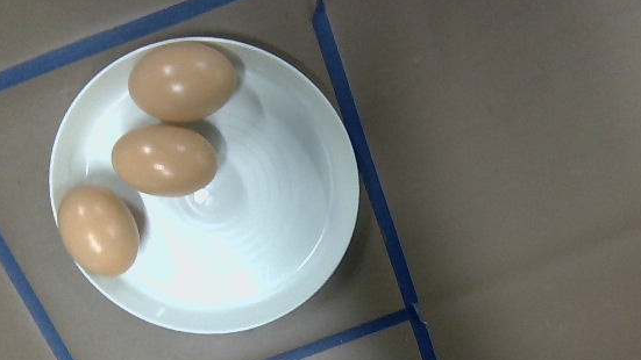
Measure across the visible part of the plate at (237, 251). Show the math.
Actual span ≈ 18.6 cm
Edge pixels: (138, 48), (271, 320)
Span in the image = √((271 - 138)² + (320 - 48)²) = 303 px
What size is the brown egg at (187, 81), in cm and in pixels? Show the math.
Actual span ≈ 5.9 cm
Edge pixels: (128, 81), (235, 81)
Span in the image = 235 - 128 = 107 px
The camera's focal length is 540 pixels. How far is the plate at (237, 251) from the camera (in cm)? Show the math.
Depth = focal length × actual span / span in the image = 540 × 18.6 / 303 = 33.1 cm
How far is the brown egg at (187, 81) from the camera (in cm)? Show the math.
Depth = focal length × actual span / span in the image = 540 × 5.9 / 107 = 29.8 cm
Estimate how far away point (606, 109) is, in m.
0.35
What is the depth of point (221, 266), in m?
0.35
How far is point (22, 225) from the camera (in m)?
0.34
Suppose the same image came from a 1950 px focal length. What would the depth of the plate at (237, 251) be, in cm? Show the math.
Depth = focal length × actual span / span in the image = 1950 × 18.6 / 303 = 119.7 cm
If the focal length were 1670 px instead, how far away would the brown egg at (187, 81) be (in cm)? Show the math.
Depth = focal length × actual span / span in the image = 1670 × 5.9 / 107 = 92.1 cm
